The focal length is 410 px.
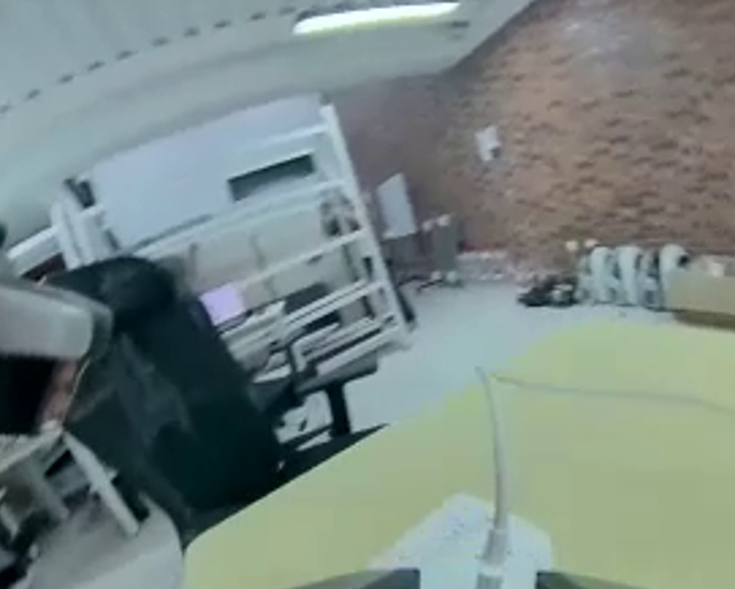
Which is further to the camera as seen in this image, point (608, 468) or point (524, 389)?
point (524, 389)

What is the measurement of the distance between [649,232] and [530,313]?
1.094 m

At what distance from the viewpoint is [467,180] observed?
451.1 centimetres

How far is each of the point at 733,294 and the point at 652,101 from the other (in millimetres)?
1358

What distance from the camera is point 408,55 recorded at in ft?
12.378

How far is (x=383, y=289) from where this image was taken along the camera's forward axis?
133.46 inches

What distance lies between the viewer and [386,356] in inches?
133.37

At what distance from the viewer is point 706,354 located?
0.337 metres

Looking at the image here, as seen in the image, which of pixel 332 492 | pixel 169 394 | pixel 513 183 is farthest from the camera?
pixel 513 183

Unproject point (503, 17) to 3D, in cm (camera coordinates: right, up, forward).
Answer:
(100.8, 240.9, 313.2)

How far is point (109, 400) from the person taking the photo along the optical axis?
790mm

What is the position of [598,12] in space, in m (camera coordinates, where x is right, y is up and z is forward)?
(1.394, 1.981, 2.260)

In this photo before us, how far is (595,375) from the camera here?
39.9 cm

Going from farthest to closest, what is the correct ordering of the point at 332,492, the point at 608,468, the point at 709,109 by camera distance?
the point at 709,109 > the point at 332,492 > the point at 608,468

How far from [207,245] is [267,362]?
1.874 m

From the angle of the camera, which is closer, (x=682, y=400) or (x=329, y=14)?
(x=682, y=400)

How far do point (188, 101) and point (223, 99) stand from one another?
0.290 metres

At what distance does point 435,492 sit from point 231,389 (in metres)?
0.889

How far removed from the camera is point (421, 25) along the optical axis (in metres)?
3.714

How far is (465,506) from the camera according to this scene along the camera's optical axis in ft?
0.837

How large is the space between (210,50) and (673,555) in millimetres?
3876

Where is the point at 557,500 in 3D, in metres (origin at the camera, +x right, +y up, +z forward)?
(0.134, -0.150, 0.250)

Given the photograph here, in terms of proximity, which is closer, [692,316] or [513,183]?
[692,316]
